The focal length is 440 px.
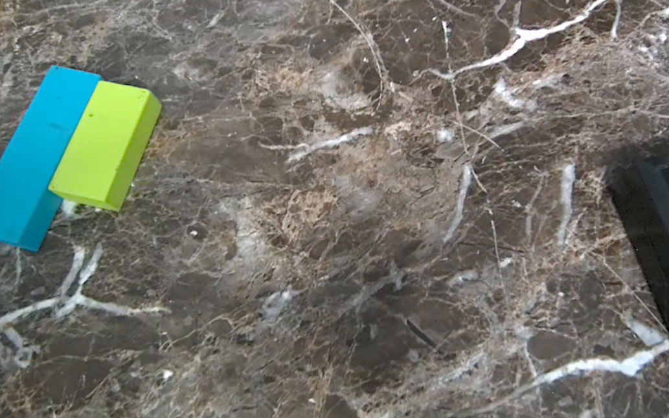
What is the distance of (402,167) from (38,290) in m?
0.187

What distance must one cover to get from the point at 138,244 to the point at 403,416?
0.150 m

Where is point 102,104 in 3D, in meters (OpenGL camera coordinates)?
(-0.121, 0.052, -0.241)

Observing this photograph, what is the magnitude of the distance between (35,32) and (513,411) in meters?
0.330

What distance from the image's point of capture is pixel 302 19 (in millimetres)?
267

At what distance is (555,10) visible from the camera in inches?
9.98

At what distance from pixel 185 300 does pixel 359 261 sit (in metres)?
0.085

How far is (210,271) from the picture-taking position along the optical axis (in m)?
0.220

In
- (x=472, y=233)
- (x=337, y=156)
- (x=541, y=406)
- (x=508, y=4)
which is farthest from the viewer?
(x=508, y=4)

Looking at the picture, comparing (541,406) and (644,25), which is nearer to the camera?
(541,406)

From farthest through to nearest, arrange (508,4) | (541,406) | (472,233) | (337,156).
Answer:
(508,4) → (337,156) → (472,233) → (541,406)

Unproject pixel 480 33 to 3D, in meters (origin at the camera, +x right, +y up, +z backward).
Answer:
(0.088, 0.098, -0.252)

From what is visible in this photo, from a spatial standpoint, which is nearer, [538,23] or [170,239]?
[170,239]

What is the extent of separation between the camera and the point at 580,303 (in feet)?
0.650

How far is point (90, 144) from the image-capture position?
23.3 centimetres

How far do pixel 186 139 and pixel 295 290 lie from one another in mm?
101

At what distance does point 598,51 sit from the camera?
242 millimetres

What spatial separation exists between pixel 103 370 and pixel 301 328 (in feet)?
0.296

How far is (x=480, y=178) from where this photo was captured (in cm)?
22.3

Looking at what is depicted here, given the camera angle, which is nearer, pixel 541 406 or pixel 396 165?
pixel 541 406

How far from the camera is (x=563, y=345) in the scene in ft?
0.633

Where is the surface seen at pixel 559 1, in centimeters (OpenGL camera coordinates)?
(13.9, 11.9, -25.6)

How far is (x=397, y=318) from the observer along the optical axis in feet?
0.671
